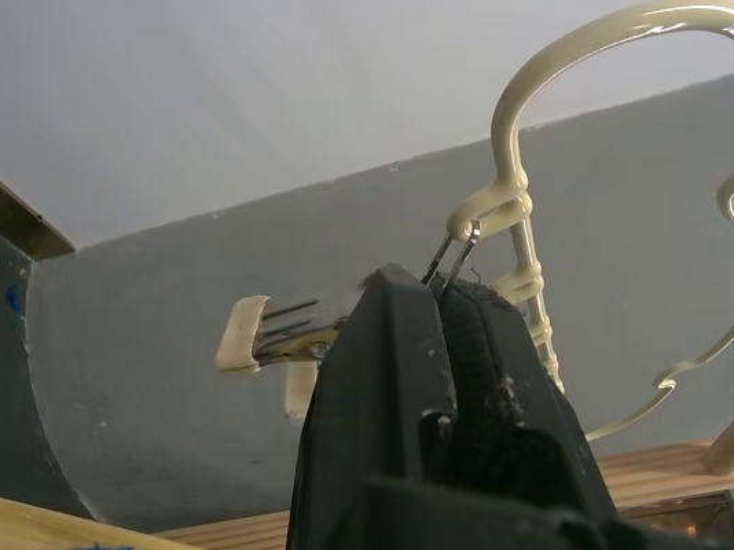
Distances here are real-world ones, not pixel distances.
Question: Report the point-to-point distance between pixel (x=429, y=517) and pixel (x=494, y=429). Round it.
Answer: around 2 cm

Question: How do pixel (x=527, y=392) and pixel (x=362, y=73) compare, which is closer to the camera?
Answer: pixel (x=527, y=392)

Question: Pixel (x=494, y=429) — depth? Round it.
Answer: around 7 cm

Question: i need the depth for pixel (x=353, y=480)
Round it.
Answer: around 6 cm

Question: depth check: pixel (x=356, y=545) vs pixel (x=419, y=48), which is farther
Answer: pixel (x=419, y=48)

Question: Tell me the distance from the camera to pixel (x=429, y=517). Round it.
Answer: around 5 cm

